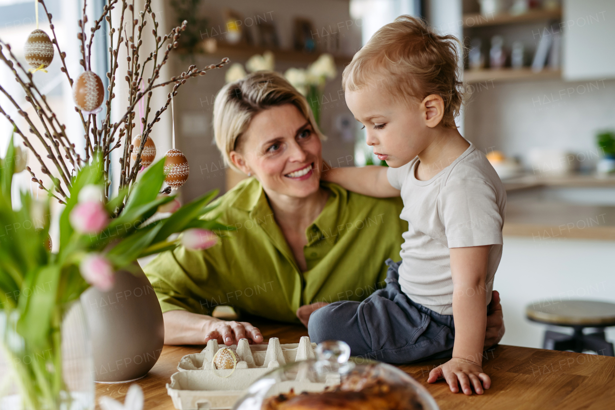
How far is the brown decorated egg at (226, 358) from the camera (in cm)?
95.0
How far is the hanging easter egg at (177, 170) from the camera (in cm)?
108.3
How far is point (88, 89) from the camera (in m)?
0.880
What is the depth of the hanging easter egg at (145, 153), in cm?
108.0
